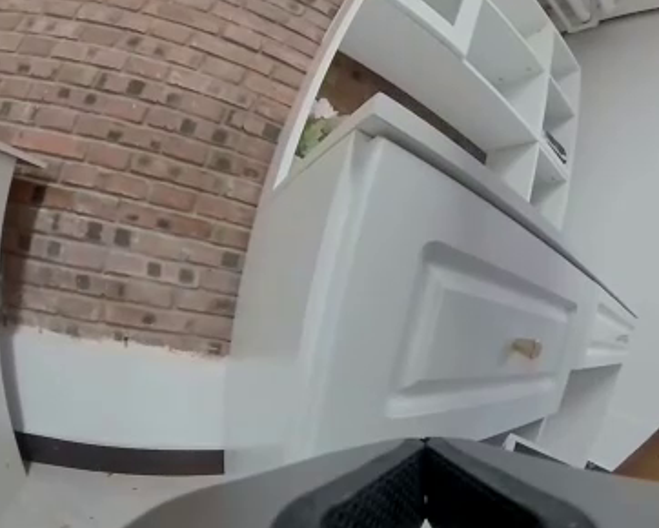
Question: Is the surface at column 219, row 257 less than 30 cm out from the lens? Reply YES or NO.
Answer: NO

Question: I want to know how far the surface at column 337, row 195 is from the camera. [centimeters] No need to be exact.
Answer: Approximately 17 cm

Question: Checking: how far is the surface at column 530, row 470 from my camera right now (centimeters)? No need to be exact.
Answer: Approximately 5 cm

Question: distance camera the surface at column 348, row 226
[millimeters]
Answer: Approximately 159 mm

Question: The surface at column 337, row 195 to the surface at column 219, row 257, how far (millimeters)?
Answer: Approximately 692 mm

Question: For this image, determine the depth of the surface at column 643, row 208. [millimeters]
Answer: Approximately 710 mm

